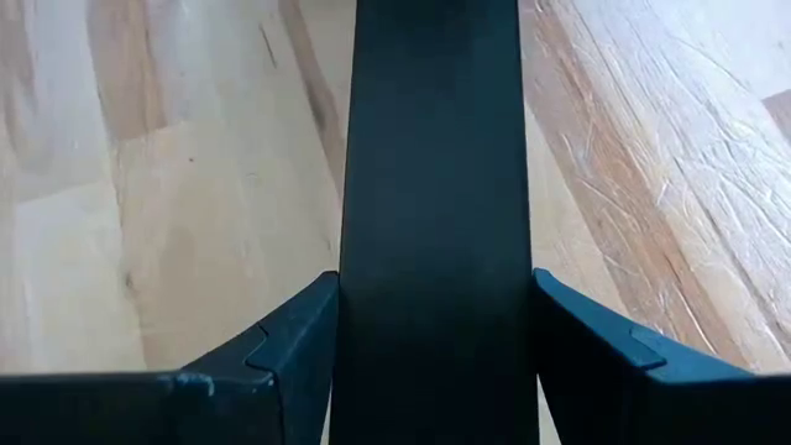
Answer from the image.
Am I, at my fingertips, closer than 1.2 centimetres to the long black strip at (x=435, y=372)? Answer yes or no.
no

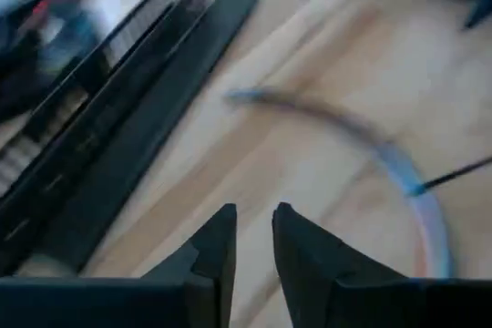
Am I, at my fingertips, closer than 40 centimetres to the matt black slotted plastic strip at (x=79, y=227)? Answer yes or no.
yes

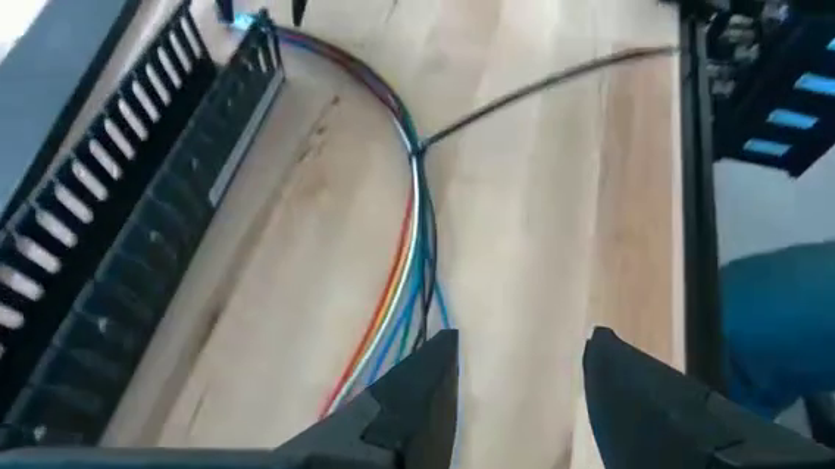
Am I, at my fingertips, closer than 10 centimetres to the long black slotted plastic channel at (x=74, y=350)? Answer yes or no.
no

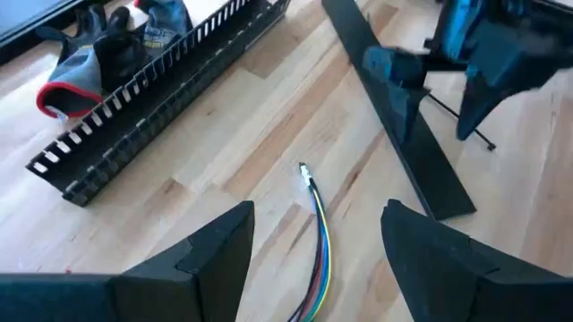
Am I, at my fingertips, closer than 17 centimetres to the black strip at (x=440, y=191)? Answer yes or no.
no

